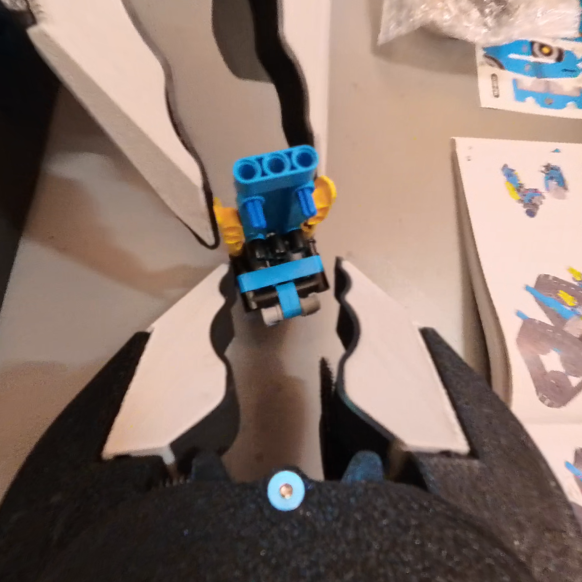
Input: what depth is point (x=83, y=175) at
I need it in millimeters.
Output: 184 mm
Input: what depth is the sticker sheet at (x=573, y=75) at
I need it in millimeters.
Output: 239 mm
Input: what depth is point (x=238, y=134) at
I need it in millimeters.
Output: 201 mm
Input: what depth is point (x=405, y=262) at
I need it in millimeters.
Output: 193 mm
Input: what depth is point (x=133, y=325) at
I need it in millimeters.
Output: 169 mm
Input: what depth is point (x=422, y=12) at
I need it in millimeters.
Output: 202 mm
